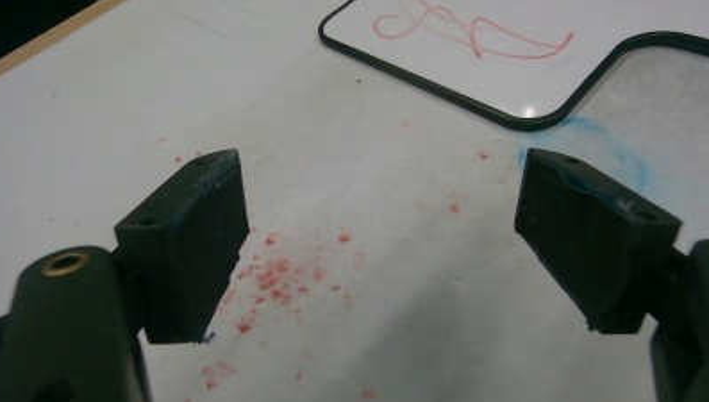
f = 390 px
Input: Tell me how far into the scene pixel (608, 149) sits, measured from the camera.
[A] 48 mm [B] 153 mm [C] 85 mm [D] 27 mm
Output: B
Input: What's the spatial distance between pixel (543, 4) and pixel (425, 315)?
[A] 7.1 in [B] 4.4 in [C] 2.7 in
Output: A
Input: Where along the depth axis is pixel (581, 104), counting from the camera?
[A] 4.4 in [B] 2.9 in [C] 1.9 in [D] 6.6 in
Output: D
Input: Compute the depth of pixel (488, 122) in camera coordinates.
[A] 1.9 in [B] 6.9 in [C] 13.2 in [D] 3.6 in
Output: B
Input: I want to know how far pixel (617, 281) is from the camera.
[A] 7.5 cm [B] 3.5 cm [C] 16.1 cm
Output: A
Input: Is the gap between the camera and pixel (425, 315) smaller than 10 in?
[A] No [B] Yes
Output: B
